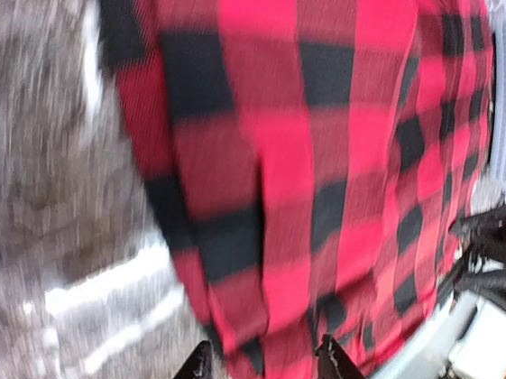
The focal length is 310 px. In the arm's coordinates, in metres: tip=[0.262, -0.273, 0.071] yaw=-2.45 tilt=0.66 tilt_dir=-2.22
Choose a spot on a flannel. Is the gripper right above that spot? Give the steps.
Flannel: pixel (305, 106)
Where the gripper would land: (199, 287)
Error right in the picture ≈ 0.060 m
Error up in the picture ≈ 0.075 m
Picture right, in the arm's axes = (cos(yaw), sin(yaw)) = (cos(-2.45), sin(-2.45)) = (-0.770, -0.638)
Picture up, in the arm's axes = (-sin(yaw), cos(yaw)) = (0.638, -0.770)
Move = error right * picture right + error up * picture up = 0.060 * (-0.770, -0.638) + 0.075 * (0.638, -0.770) = (0.002, -0.096) m
Goal = tip + move = (0.262, -0.273) + (0.002, -0.096) = (0.264, -0.369) m
Distance to move = sqrt(0.002^2 + (-0.096)^2) = 0.096 m
Lined up (within 0.02 m)? 0.096 >= 0.02, so no
